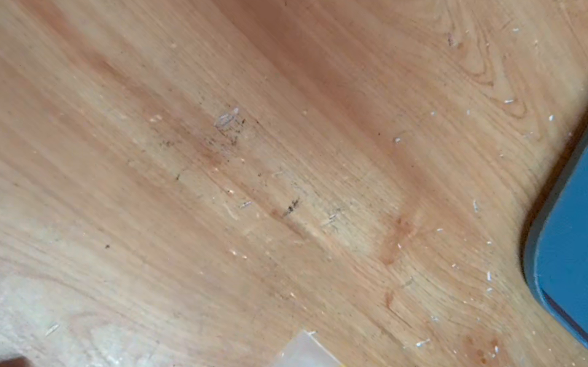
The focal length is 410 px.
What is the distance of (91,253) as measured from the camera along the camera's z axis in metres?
0.167

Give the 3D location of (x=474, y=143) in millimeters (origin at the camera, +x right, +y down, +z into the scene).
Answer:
(97, -20, 226)

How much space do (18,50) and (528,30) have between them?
0.822ft

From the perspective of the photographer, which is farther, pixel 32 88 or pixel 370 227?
pixel 370 227

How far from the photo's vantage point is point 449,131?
0.220 meters

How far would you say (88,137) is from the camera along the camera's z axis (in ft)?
0.536

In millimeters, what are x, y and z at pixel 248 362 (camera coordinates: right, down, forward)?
(-21, 78, 193)

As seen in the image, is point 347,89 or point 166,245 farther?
point 347,89

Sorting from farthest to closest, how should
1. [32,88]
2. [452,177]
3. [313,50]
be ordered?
[452,177], [313,50], [32,88]

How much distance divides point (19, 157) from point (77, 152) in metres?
0.020

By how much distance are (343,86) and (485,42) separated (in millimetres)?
88

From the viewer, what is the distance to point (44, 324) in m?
0.163

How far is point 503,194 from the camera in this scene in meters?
0.235

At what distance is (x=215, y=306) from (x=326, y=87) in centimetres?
10.8

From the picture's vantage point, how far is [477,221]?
9.07 inches

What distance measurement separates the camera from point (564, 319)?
237 millimetres

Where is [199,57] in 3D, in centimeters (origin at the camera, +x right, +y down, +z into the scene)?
(-4.1, -5.0, 17.6)

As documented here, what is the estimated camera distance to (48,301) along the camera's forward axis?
16.3cm

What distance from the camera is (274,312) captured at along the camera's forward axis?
19.5 centimetres

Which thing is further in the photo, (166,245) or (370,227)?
(370,227)

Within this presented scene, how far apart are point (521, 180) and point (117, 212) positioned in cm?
21.5

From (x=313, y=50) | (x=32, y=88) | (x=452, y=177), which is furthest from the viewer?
(x=452, y=177)

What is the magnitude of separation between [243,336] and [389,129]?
4.62 inches
